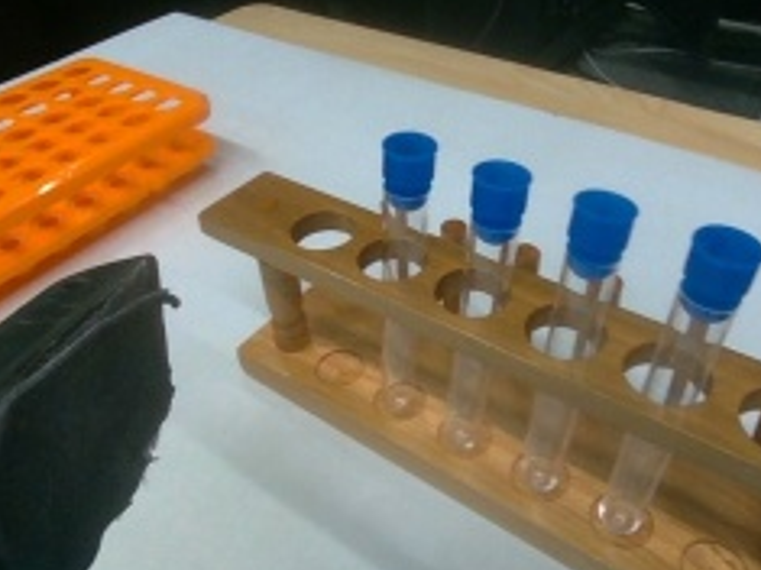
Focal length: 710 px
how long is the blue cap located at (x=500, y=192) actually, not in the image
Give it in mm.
23 mm.
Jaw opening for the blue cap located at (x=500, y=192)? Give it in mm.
15 mm.
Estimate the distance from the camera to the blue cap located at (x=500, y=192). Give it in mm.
185 mm.
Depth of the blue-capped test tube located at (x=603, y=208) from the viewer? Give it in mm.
175 mm.
